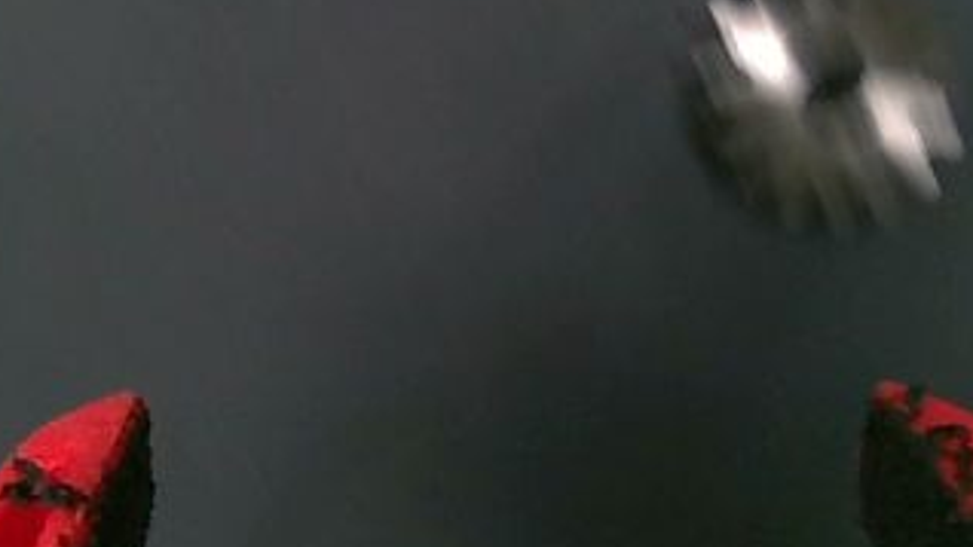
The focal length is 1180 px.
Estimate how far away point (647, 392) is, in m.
0.259
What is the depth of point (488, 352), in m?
0.259
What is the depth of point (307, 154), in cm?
25.4
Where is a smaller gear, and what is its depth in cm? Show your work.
Location: (827, 80)
Edges: (697, 107), (948, 63)
Apparent size = √((948 − 697)² + (107 − 63)²) = 255 px
True size ≈ 4.8 cm
Distance from the camera = focal length × true size ÷ apparent size = 1180 × 4.8 ÷ 255 = 22.2 cm
